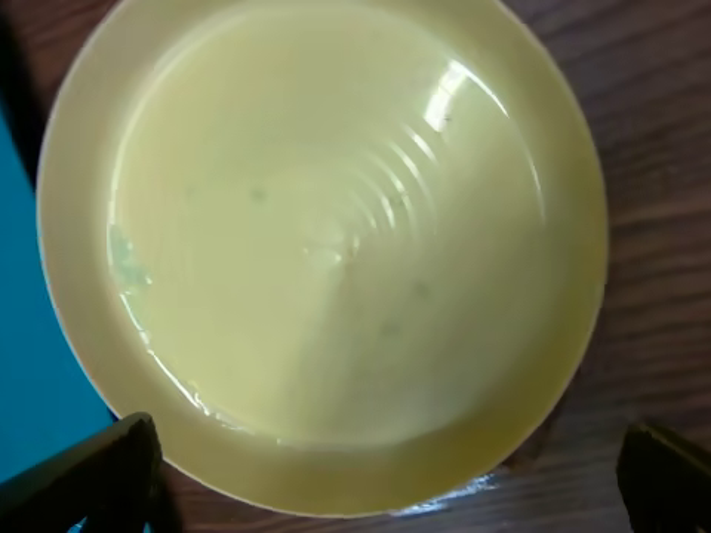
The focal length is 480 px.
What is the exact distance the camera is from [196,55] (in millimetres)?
164

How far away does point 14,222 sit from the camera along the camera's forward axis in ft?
0.708

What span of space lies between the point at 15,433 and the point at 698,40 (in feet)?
1.036

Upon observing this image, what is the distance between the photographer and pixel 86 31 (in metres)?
0.192

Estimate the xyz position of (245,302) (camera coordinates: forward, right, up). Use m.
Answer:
(0.184, -0.041, -0.014)

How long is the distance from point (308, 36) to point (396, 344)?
10.8 centimetres

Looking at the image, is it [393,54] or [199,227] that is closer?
[393,54]

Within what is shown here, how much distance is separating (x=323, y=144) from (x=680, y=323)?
0.133 meters

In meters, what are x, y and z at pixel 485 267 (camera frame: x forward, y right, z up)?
(0.157, 0.043, 0.000)

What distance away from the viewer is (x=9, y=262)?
220mm

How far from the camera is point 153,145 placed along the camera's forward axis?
174mm

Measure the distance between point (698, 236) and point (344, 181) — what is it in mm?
116

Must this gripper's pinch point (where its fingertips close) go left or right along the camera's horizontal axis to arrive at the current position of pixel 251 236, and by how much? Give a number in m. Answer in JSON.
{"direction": "left", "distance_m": 0.044}

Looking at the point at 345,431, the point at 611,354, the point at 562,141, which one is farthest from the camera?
the point at 345,431

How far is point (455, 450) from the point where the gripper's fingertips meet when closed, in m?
0.075

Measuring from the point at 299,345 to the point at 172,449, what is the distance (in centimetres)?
5.9

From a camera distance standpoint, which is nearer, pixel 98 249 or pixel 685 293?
pixel 685 293

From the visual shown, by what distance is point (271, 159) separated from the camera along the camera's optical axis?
17.1 centimetres

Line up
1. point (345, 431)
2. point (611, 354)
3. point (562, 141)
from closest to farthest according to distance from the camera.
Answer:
point (562, 141)
point (611, 354)
point (345, 431)

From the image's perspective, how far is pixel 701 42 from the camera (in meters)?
0.136

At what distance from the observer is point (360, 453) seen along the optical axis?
0.176 meters

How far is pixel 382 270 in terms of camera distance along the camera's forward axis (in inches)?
6.63

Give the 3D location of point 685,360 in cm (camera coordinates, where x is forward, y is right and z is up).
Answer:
(15.1, 10.9, -3.1)

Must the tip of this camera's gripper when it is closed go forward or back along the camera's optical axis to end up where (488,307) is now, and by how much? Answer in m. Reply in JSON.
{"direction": "forward", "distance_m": 0.064}

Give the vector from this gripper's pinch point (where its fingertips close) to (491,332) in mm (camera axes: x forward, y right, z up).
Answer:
(65, 40, 12)

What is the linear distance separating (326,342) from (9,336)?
0.504 feet

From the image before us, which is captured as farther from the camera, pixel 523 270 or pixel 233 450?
pixel 233 450
